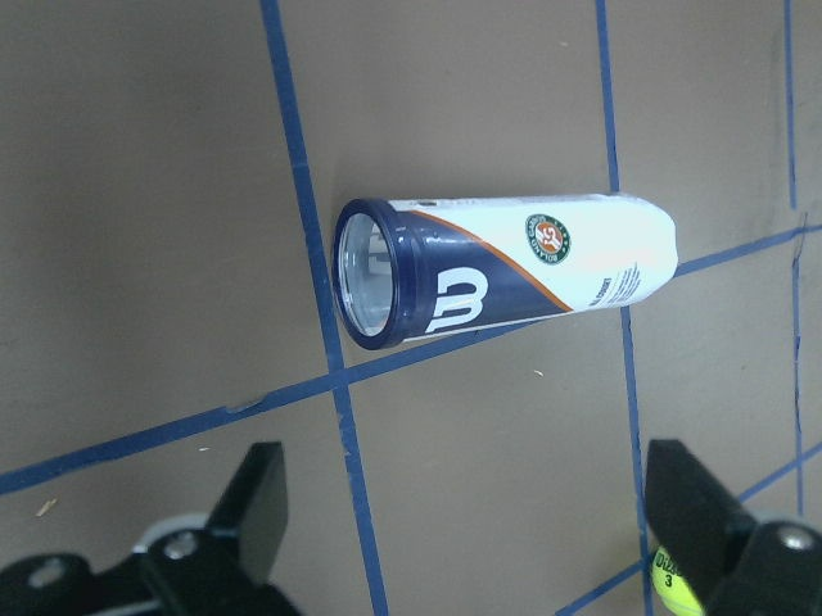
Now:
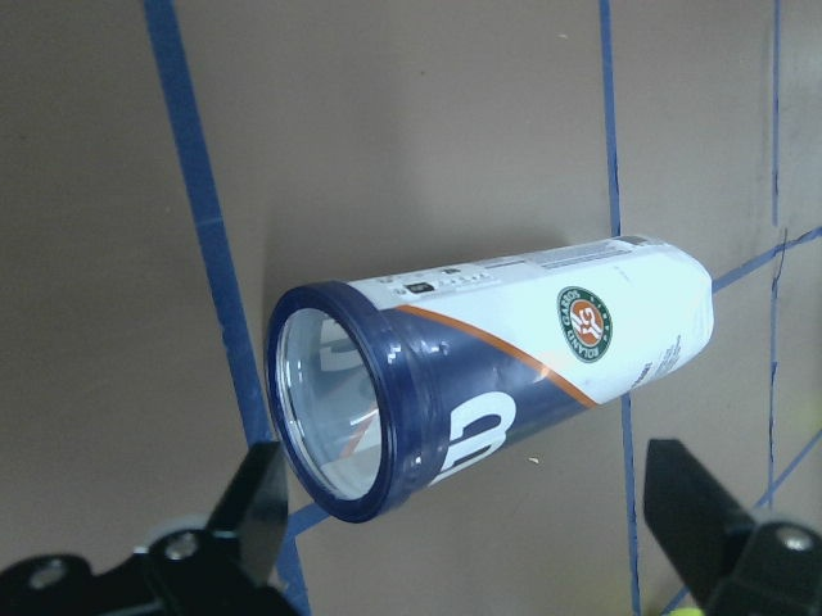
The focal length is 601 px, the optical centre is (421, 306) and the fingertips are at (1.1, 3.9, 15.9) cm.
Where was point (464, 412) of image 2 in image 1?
[447, 276]
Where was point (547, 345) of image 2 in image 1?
[513, 246]
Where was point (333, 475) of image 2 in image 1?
[368, 325]
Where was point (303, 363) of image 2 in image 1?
[357, 255]
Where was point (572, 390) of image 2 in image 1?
[533, 281]
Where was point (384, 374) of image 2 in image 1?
[395, 246]
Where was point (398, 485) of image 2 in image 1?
[401, 318]
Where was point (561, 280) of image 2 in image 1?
[533, 209]
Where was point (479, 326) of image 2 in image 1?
[462, 226]
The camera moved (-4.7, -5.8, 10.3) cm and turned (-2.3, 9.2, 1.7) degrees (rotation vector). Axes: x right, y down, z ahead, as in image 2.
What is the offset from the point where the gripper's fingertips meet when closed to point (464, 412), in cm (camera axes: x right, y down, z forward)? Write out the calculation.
In image 1: (447, 276)
Lens distortion: small
With the camera's turn undone = (447, 276) rotated by (2.3, -9.2, -1.7) degrees = (349, 252)
Shift in y = 252 − 412 = -160 px
Pixels from centre = 252 − 306 = -54 px
Depth = (focal length × move down − pixels from centre × move ahead) / shift = (601 × (-5.8) − (-54) × 10.3) / (-160) = (-3485.8 − (-556.2)) / (-160) = -2929.6 / (-160) = 18.3 cm
Right of the camera = (x − centre x) × depth / focal length = (464 − 421) × 18.3 / 601 = 1.3 cm
Down from the camera = (y − centre y) × depth / focal length = (412 − 306) × 18.3 / 601 = 3.2 cm
From the fingertips = (right, down, depth) − fingertips = (1.3, 3.2, 18.3) − (1.1, 3.9, 15.9) = (0.2, -0.7, 2.4) cm
Would the fingertips close on that exact spot? no
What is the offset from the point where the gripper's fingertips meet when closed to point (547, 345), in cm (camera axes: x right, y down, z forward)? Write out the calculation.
In image 1: (513, 246)
Lens distortion: small
With the camera's turn undone = (513, 246) rotated by (2.3, -9.2, -1.7) degrees = (414, 221)
Shift in x = 414 − 547 = -133 px
Pixels from centre = 414 − 421 = -7 px
Depth = (focal length × move right − pixels from centre × move ahead) / shift = (601 × (-4.7) − (-7) × 10.3) / (-133) = (-2824.7 − (-72.1)) / (-133) = -2752.6 / (-133) = 20.7 cm
Right of the camera = (x − centre x) × depth / focal length = (547 − 421) × 20.7 / 601 = 4.3 cm
Down from the camera = (y − centre y) × depth / focal length = (345 − 306) × 20.7 / 601 = 1.3 cm
From the fingertips = (right, down, depth) − fingertips = (4.3, 1.3, 20.7) − (1.1, 3.9, 15.9) = (3.2, -2.6, 4.8) cm
Would the fingertips close on that exact spot? no
